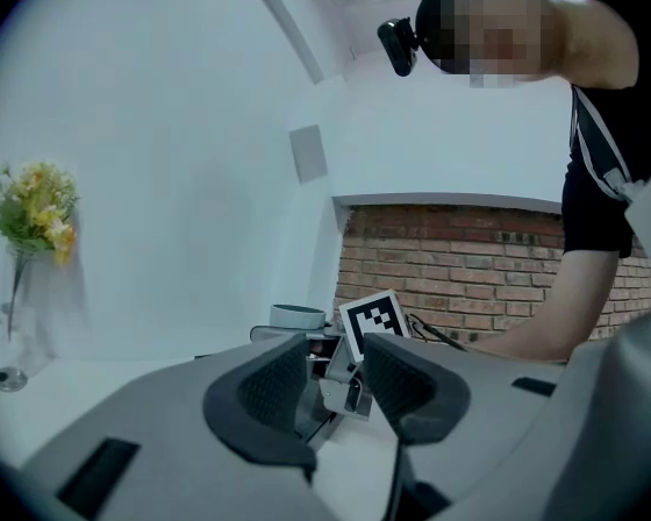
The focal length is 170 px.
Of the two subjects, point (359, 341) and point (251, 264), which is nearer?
point (359, 341)

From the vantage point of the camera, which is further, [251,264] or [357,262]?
[357,262]

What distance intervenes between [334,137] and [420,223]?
530mm

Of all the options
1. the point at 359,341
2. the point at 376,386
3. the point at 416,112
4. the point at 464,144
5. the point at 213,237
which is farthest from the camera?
the point at 416,112

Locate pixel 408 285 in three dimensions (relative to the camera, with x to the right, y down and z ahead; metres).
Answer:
(0.319, 0.099, 0.631)

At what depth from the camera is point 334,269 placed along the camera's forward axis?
74.9cm

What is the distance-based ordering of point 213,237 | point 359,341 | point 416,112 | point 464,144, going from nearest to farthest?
point 359,341, point 213,237, point 464,144, point 416,112

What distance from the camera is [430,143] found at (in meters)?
0.564

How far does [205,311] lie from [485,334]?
2.959 feet

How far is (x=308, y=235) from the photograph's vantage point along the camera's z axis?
64.3 cm

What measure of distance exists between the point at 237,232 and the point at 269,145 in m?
0.332

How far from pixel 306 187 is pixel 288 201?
100 mm

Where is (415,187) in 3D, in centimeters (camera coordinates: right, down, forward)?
(32.7, -26.6, 56.3)

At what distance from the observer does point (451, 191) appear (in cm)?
50.4

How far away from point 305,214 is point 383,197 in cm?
31.4

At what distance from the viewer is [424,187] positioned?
0.548 meters

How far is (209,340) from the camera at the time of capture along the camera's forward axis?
0.424 m

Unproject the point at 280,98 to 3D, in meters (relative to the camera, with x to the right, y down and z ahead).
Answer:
(-0.191, -0.644, 0.538)

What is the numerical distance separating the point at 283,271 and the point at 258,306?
6.01 inches

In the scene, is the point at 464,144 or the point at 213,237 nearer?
the point at 213,237

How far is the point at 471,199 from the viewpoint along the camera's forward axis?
49.9cm

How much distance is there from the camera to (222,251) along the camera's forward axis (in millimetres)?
457

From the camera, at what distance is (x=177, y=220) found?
0.336 meters
